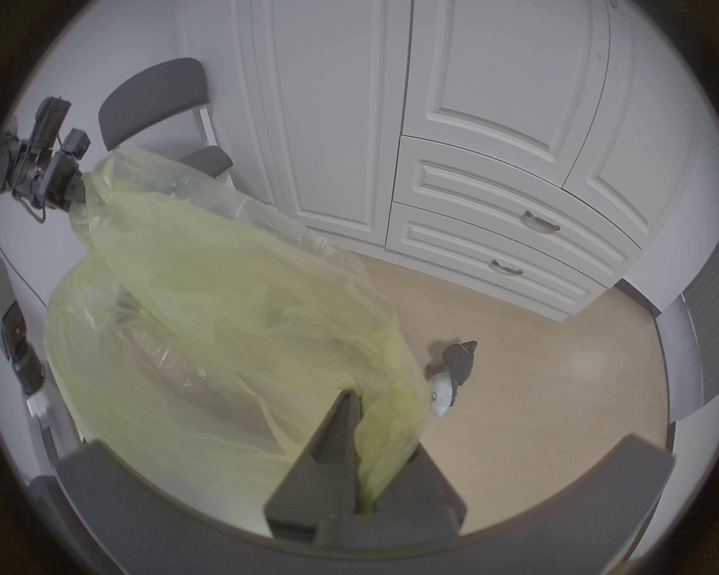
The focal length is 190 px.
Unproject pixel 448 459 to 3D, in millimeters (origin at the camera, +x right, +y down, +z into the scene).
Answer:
(225, 430, 362)

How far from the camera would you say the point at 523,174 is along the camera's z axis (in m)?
0.31

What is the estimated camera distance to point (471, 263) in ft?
1.86

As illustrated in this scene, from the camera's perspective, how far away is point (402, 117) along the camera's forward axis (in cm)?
33.6

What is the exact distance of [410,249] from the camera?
2.063ft

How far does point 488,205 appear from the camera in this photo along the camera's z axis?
407mm

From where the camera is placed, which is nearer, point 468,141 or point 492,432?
point 468,141

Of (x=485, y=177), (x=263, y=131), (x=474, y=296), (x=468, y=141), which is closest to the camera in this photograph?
(x=468, y=141)

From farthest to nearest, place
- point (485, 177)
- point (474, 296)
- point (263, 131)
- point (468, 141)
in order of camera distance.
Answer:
1. point (474, 296)
2. point (263, 131)
3. point (485, 177)
4. point (468, 141)

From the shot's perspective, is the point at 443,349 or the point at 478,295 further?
the point at 478,295

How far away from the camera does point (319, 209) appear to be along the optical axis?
0.65 metres

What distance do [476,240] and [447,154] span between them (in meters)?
0.26

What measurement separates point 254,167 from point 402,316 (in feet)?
2.41

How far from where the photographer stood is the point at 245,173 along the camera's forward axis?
0.61 m

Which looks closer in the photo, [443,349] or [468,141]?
[468,141]

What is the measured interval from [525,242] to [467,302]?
0.927ft

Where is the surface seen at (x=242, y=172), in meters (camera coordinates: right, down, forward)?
(-0.451, -0.452, 0.611)

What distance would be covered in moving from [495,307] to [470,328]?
6.07 inches

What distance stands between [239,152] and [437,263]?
32.05 inches

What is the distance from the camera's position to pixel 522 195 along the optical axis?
348 millimetres

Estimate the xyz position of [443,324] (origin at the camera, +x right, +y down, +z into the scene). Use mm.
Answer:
(273, 114, 586)

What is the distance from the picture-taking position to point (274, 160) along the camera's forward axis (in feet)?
1.76

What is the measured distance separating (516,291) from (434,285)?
0.30m
